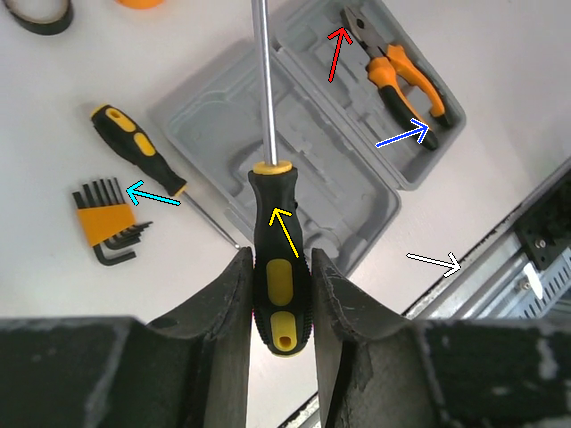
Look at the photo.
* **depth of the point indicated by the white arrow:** 38.3 cm
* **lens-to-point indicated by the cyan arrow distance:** 27.0 cm
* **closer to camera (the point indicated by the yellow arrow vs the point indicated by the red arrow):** the point indicated by the yellow arrow
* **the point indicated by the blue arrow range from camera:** 34.8 cm
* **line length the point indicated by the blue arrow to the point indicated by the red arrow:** 12.7 cm
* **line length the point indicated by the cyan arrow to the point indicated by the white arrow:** 34.2 cm
